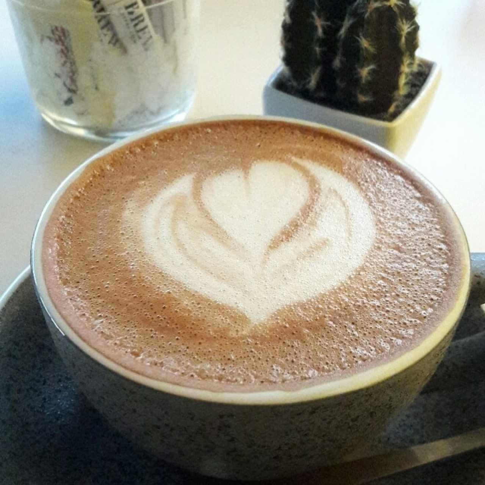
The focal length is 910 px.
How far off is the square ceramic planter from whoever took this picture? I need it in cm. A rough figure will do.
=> Roughly 31 cm from the viewpoint.
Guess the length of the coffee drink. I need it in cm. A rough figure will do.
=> My estimate is 11 cm.
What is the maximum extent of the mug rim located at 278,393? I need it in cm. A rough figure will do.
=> It comes to about 10 cm.
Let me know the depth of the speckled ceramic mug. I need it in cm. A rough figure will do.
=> Close to 20 cm.
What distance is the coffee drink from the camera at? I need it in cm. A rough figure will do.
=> 24 cm from the camera.
